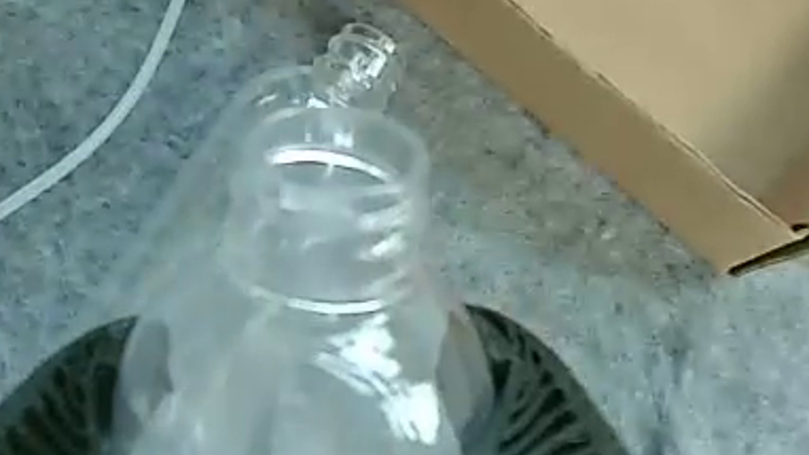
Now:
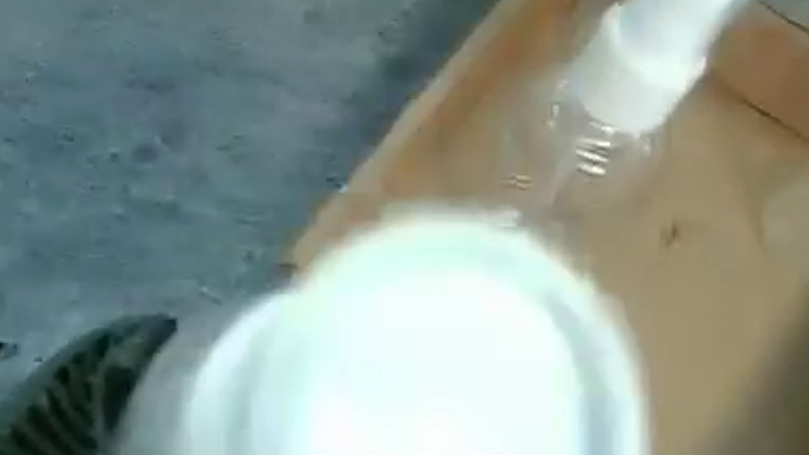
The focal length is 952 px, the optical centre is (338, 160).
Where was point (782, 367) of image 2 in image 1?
out of view
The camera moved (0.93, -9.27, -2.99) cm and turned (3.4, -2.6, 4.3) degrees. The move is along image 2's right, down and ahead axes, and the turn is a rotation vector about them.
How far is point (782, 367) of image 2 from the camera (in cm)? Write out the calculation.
In image 1: out of view, so can't triangulate
Depth by eye ≈ 28.7 cm
